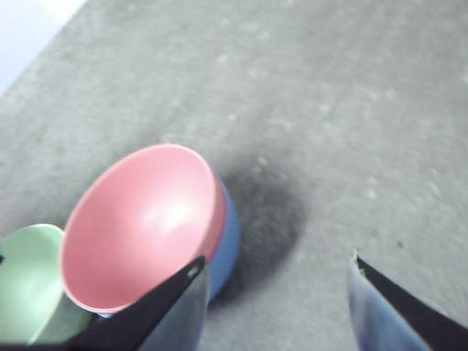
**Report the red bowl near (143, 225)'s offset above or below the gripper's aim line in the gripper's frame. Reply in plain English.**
The TCP, moving up or down in the end effector's frame to center on the red bowl near (143, 225), needs to go 10.5 cm down.

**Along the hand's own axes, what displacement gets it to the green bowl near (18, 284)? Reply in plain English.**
27.8 cm left, 18.7 cm down and 26.3 cm forward from the fingertips.

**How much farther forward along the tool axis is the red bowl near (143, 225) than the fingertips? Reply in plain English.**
The red bowl near (143, 225): 23.8 cm.

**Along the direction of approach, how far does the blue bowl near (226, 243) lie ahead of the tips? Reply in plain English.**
Close to 16.5 cm.

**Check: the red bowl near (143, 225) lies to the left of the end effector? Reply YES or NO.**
YES

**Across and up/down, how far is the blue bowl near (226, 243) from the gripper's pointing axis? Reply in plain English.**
The sideways and vertical offset from the gripper's axis to the blue bowl near (226, 243) is 3.9 cm left and 8.3 cm down.

